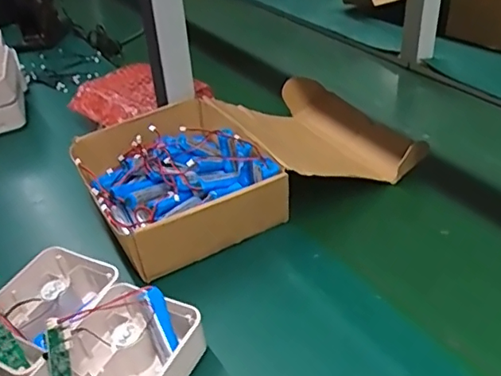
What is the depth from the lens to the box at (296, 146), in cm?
67.1
